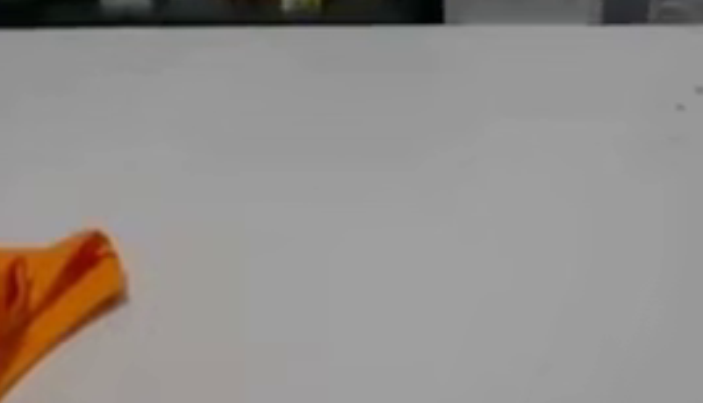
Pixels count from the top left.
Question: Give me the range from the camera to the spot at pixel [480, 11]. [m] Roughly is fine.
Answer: About 1.63 meters from the camera.

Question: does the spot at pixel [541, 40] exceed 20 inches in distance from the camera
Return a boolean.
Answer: True

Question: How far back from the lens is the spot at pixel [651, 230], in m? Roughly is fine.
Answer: The depth is 0.40 meters.

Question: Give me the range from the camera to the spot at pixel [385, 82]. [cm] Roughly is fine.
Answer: 59 centimeters from the camera.

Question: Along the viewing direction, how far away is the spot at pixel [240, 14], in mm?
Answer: Maybe 1844 millimeters.

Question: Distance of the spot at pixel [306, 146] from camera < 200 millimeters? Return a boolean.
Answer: False

